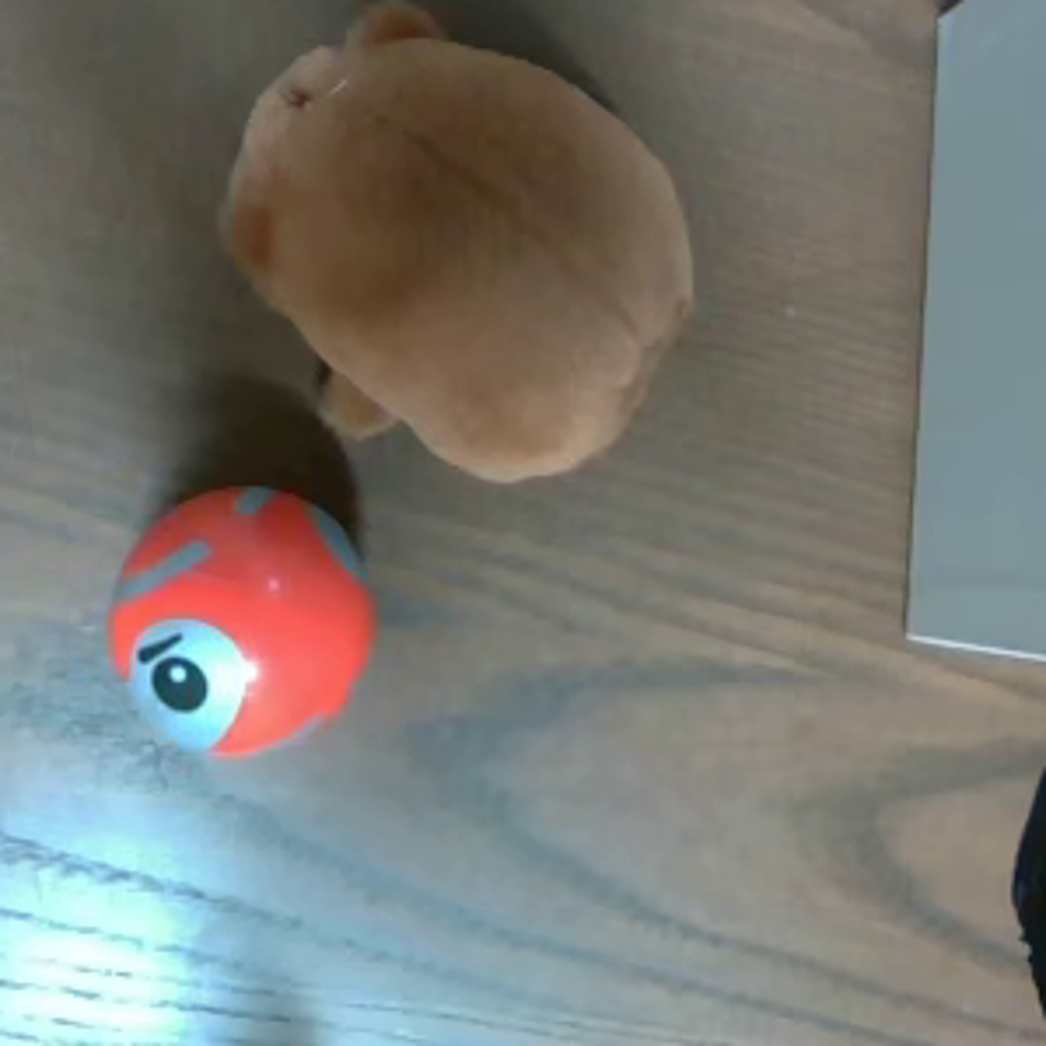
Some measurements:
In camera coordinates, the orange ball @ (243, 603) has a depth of 9 inches.
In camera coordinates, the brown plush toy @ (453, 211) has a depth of 9 inches.
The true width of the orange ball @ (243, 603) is 2 inches.
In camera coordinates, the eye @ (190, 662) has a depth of 9 inches.
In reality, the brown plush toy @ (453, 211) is 4 inches wide.
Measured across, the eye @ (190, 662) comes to 1 inch.
